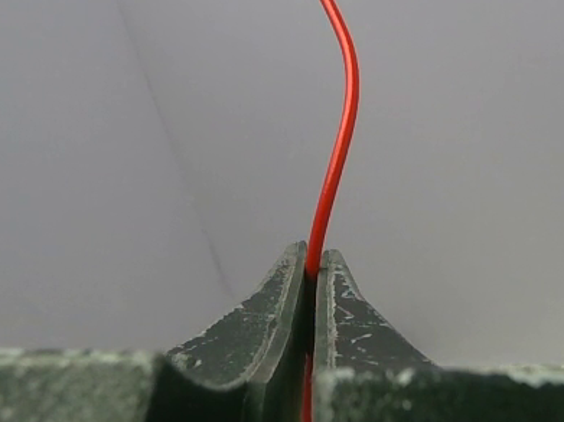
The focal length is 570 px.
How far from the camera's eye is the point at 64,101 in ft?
1.80

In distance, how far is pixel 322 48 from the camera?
0.61 metres

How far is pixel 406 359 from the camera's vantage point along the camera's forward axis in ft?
0.26

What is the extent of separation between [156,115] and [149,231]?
0.470 ft

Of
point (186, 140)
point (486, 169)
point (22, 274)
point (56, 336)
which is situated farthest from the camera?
point (186, 140)

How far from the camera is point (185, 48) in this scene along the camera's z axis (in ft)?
2.15

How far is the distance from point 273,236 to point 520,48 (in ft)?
1.28

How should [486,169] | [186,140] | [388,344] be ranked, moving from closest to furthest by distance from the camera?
[388,344] → [486,169] → [186,140]

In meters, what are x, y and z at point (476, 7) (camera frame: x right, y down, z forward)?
(0.197, -0.206, 0.548)

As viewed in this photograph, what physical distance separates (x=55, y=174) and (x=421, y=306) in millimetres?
487

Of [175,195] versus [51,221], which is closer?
[51,221]

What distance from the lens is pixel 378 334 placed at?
0.09 meters

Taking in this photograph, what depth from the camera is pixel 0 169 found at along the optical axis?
1.552ft

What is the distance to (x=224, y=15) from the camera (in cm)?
62.3

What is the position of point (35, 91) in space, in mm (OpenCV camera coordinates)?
(-216, -106, 516)

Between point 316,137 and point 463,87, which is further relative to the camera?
point 316,137

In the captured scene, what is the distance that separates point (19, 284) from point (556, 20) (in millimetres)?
548

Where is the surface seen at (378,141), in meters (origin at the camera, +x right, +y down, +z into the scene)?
(0.114, -0.081, 0.654)

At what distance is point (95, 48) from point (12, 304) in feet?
0.90

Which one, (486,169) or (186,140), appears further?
(186,140)

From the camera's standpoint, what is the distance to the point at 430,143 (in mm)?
637

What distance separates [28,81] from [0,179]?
0.10 metres

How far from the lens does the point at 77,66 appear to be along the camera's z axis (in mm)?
569
